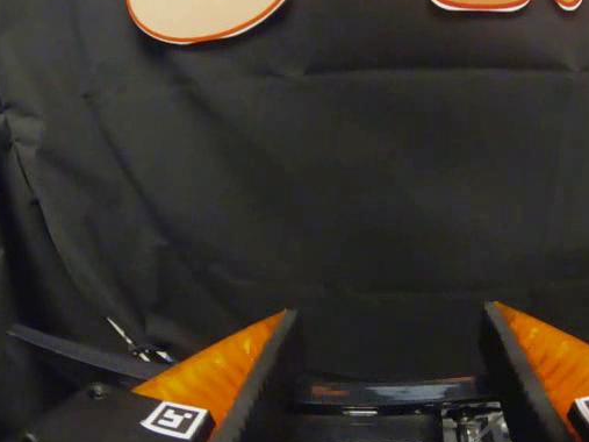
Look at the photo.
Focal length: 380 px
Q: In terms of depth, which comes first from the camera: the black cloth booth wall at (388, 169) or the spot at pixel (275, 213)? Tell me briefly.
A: Looks like the black cloth booth wall at (388, 169).
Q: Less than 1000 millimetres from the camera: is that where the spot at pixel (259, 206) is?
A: Yep
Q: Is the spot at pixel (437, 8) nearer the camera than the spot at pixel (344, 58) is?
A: Yep
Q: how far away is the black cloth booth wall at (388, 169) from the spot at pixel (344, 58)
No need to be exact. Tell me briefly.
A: ~180 millimetres
